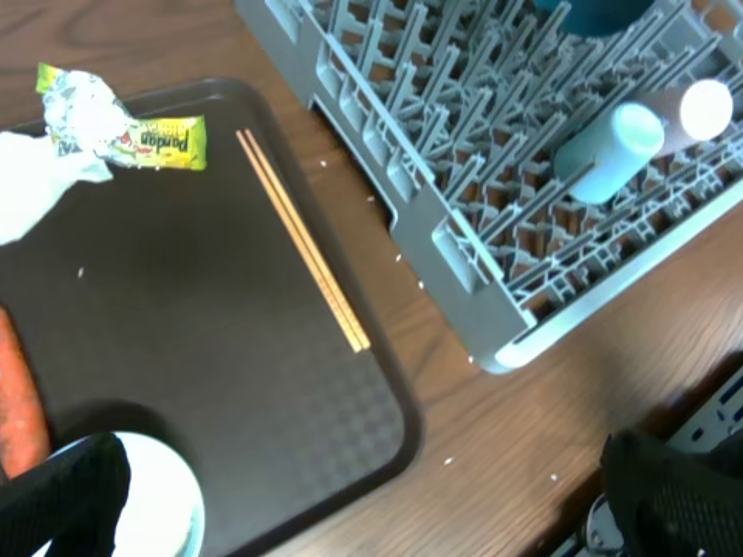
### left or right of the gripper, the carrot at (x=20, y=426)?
left

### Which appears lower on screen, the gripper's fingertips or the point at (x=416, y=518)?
In the shot, the point at (x=416, y=518) appears lower than the gripper's fingertips.

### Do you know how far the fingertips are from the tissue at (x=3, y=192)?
Distance is 43.3 centimetres.

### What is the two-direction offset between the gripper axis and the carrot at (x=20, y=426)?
Shift 23.8 centimetres to the left and 16.9 centimetres down.

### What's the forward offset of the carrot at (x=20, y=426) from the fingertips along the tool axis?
The carrot at (x=20, y=426) is 19.1 centimetres ahead.

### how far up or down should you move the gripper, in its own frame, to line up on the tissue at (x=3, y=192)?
The gripper's vertical error to the tissue at (x=3, y=192), expressed in its own frame, is 4.1 centimetres down.

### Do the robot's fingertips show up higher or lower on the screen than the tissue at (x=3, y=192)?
The robot's fingertips are lower in the picture.

